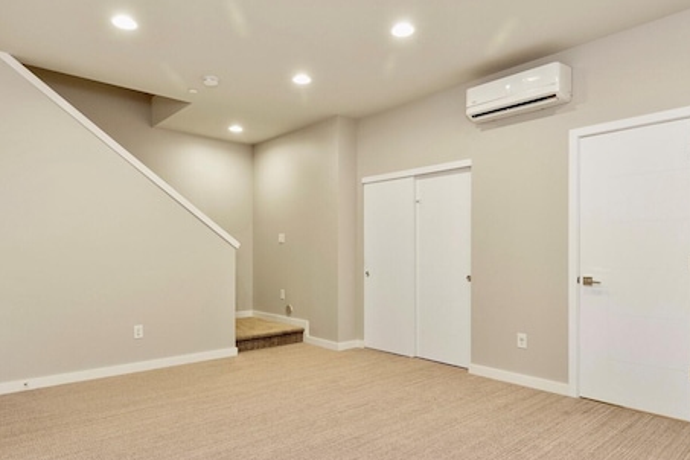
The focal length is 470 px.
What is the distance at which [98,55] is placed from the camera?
12.5 feet

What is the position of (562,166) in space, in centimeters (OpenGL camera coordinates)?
(172, 49, -380)

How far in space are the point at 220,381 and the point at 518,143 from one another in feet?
10.8

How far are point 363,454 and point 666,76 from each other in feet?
10.4

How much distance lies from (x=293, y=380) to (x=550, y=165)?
281 cm

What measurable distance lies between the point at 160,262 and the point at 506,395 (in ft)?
11.0

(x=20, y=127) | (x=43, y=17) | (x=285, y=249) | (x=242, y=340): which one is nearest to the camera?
(x=43, y=17)

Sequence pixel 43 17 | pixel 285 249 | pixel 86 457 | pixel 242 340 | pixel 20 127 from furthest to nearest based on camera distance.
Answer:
pixel 285 249
pixel 242 340
pixel 20 127
pixel 43 17
pixel 86 457

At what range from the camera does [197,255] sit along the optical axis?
486cm

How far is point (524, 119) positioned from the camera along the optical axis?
4.05 metres

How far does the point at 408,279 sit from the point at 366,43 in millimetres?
2448

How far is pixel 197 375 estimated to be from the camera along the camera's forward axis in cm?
423

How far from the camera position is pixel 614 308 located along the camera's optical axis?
3.47m

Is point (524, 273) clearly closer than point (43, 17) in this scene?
No

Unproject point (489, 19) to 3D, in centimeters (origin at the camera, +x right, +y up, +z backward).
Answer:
(97, 141, -328)

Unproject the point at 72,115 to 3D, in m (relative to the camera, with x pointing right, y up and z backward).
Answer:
(-2.34, 0.98, -4.10)

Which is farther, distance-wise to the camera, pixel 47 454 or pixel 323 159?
pixel 323 159

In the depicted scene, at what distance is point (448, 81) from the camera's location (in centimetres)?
444

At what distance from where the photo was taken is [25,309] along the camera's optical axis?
377 centimetres

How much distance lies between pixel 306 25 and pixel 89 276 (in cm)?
281

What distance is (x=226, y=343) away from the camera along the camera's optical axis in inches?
197

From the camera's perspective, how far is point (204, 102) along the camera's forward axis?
16.5ft

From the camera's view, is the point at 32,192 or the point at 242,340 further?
the point at 242,340
